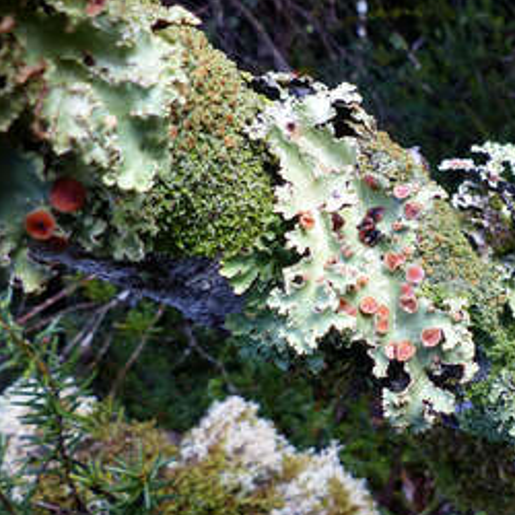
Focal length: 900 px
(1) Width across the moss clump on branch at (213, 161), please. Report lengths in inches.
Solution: 2.4 inches
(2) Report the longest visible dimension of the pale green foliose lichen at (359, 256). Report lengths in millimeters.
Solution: 170 millimeters
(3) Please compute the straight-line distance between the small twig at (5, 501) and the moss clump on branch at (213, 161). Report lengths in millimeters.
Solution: 227 millimeters
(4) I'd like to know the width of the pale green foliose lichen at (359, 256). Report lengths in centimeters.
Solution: 9.2 centimeters
